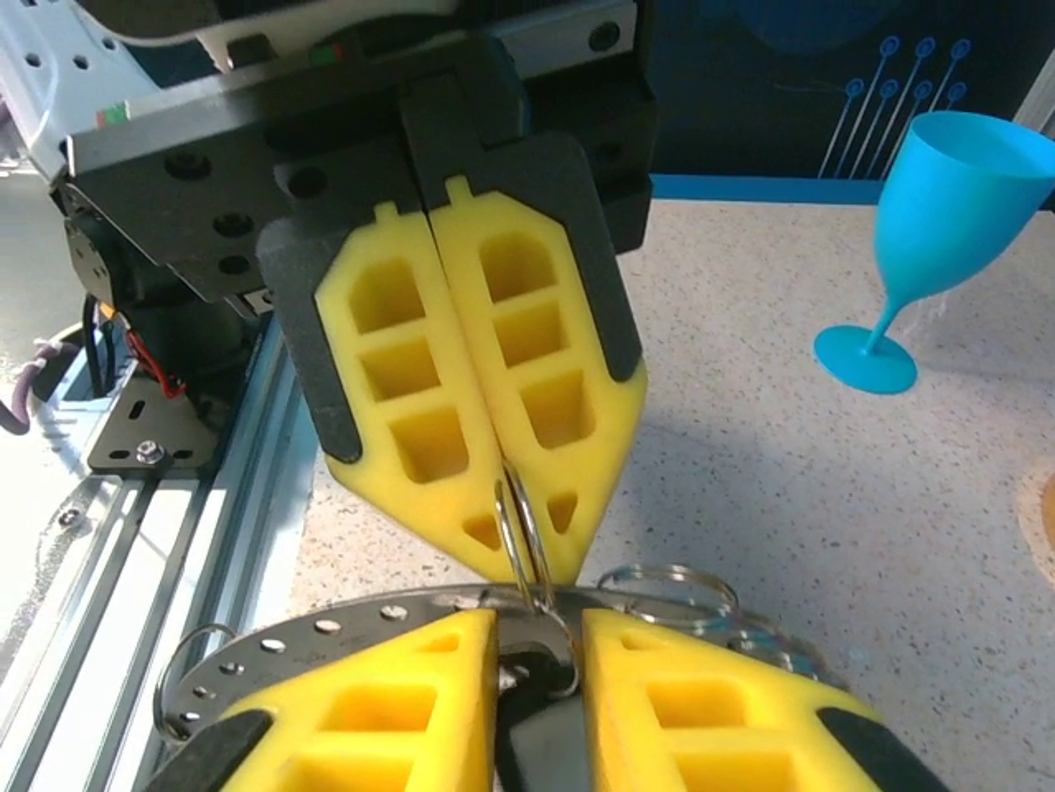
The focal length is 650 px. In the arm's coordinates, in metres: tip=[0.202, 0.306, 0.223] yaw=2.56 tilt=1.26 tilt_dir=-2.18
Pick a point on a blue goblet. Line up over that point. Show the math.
Blue goblet: pixel (940, 207)
Spot straight below the gripper: (536, 655)
Offset right in the picture ≈ 0.232 m
Offset up in the picture ≈ 0.289 m
Picture right, in the arm's axes = (cos(yaw), sin(yaw)) = (cos(2.56), sin(2.56)) = (-0.836, 0.549)
Picture up, in the arm's axes = (-sin(yaw), cos(yaw)) = (-0.549, -0.836)
Move = offset right · picture right + offset up · picture up = 0.232 · (-0.836, 0.549) + 0.289 · (-0.549, -0.836) = (-0.353, -0.114) m
New position = tip + move = (0.202, 0.306) + (-0.353, -0.114) = (-0.151, 0.192) m
Distance to move = √((-0.353)² + (-0.114)²) = 0.371 m
Already lined up (within 0.02 m)? 0.371 ≥ 0.02, so no
